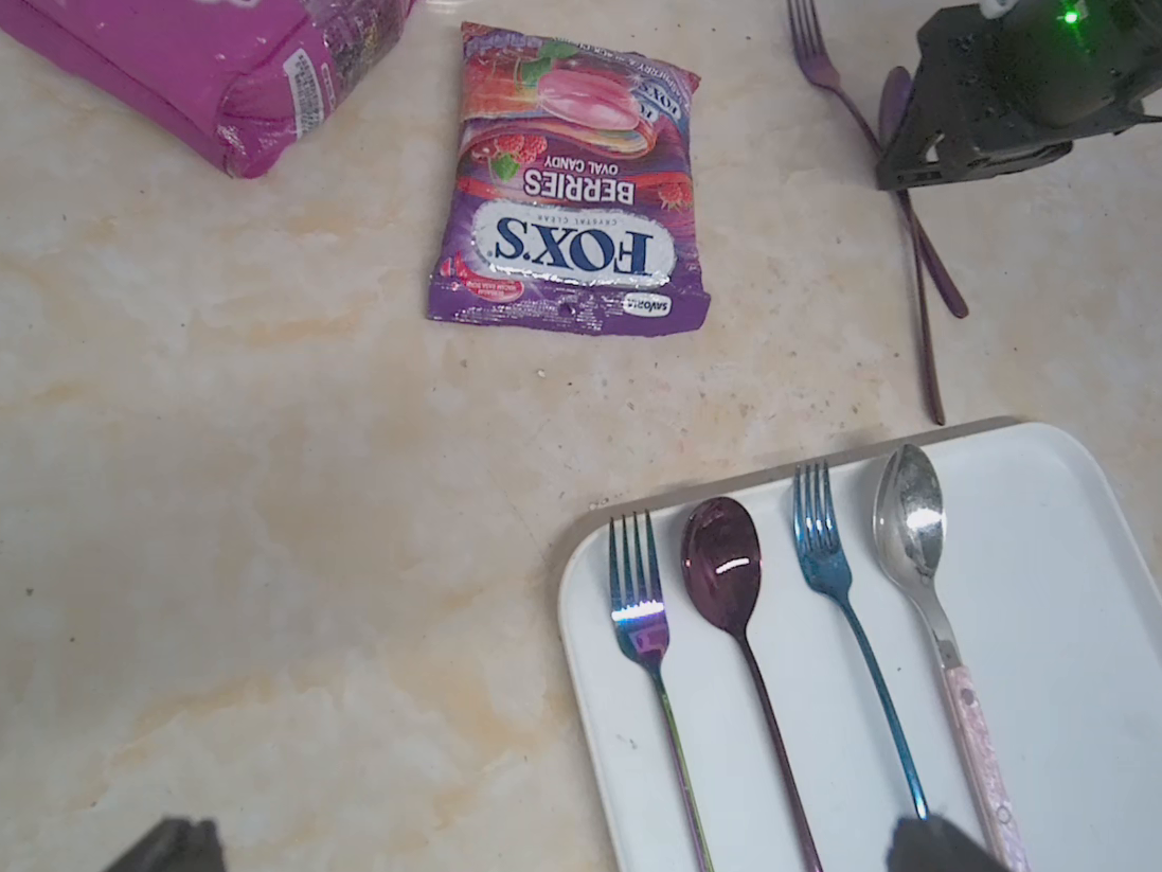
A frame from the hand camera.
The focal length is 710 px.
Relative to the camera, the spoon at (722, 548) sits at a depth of 0.297 metres.
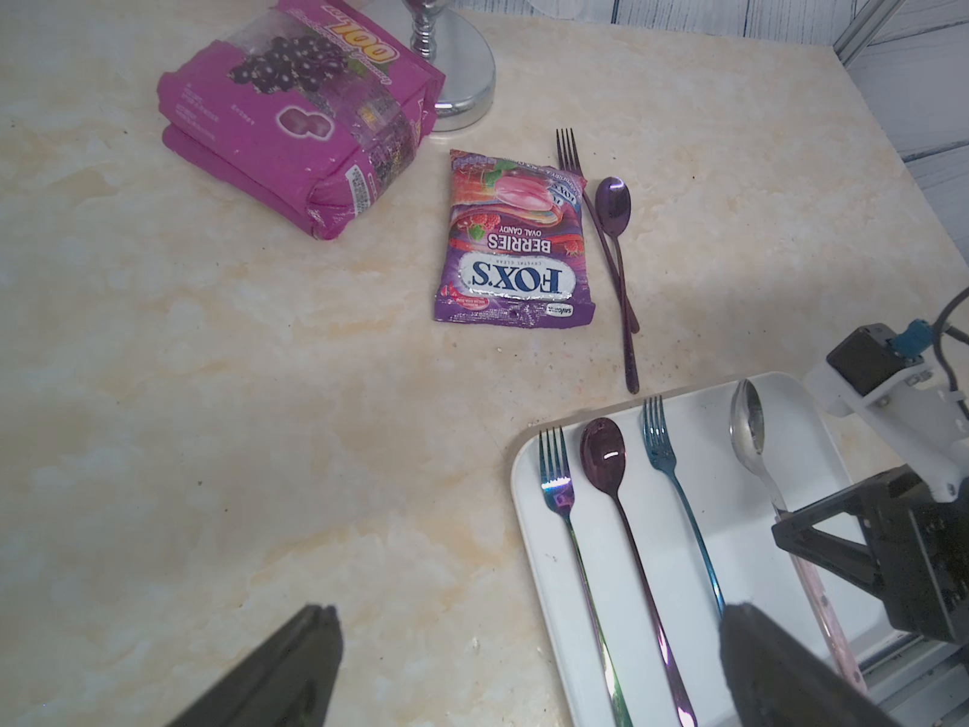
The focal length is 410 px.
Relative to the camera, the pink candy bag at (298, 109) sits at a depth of 0.276 metres.
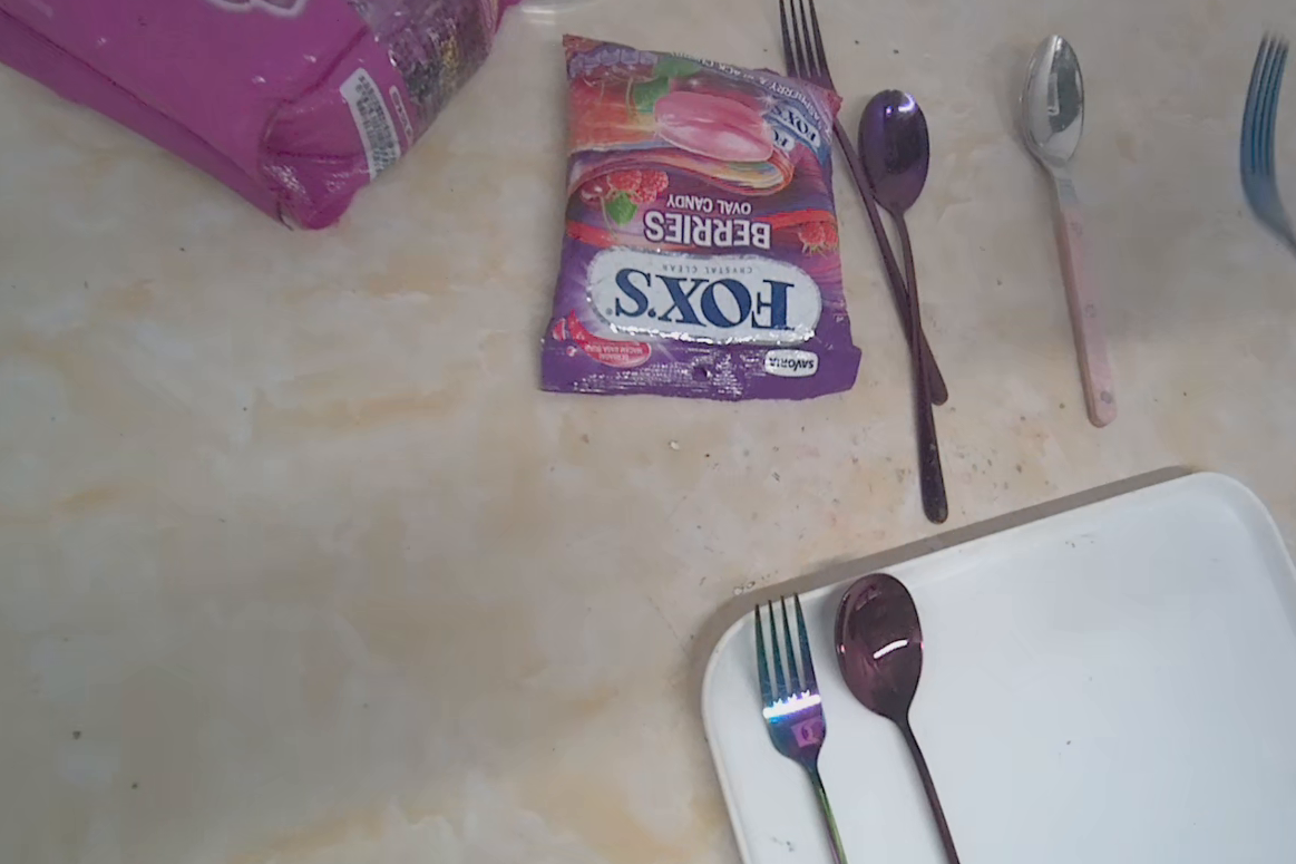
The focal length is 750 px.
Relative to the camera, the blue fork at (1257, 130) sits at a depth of 0.475 metres.
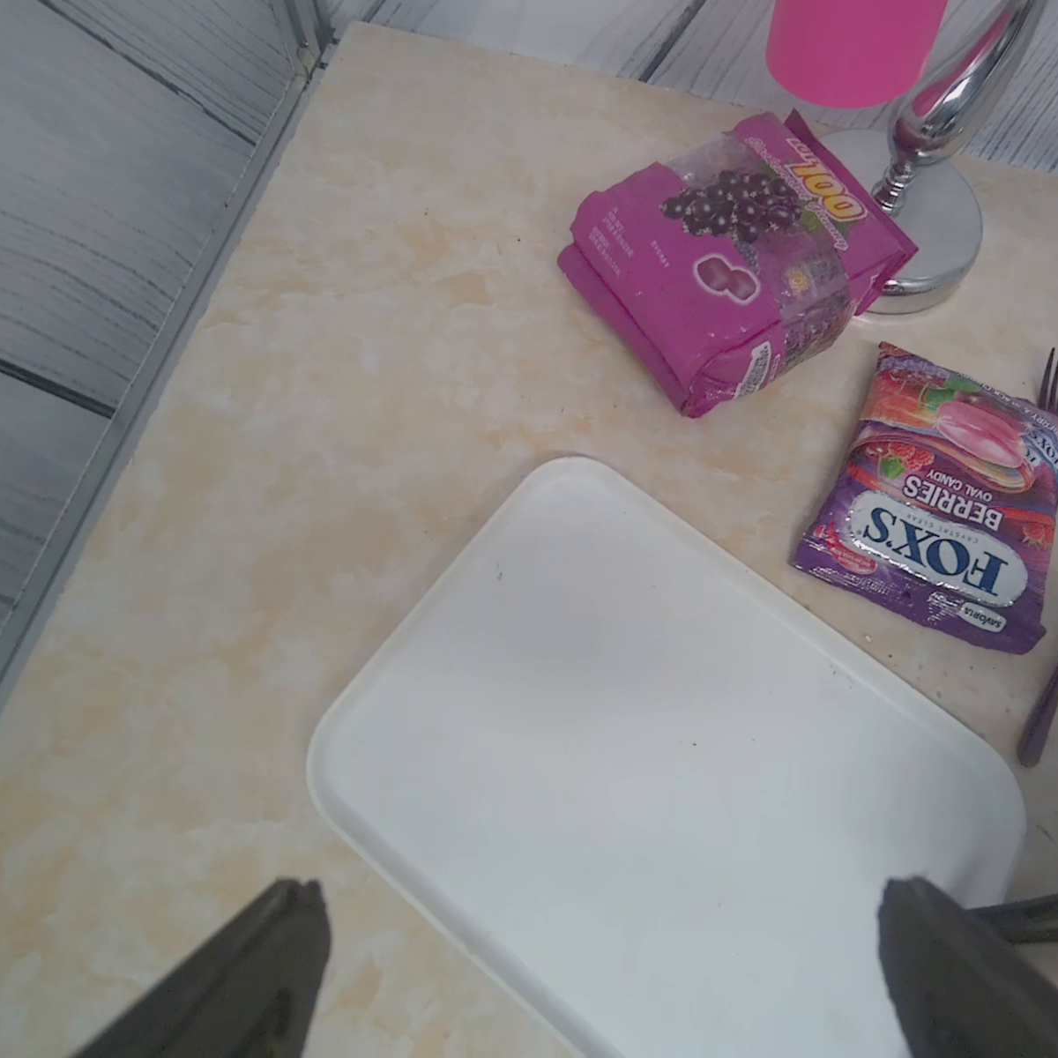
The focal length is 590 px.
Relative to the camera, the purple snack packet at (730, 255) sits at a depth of 0.320 metres.
